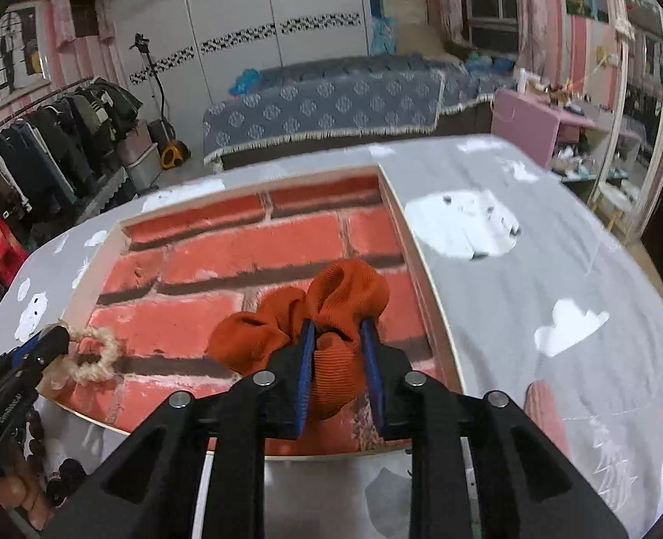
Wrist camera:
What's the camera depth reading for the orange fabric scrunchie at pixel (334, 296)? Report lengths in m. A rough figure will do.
0.12
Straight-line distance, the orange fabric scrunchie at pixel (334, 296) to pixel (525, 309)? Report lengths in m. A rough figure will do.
0.14
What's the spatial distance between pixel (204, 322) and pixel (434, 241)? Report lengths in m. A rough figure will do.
0.19
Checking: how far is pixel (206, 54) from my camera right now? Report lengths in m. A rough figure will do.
2.16
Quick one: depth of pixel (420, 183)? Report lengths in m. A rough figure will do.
0.28
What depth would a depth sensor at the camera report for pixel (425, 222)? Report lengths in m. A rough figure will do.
0.23
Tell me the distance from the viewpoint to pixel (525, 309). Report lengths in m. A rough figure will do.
0.16
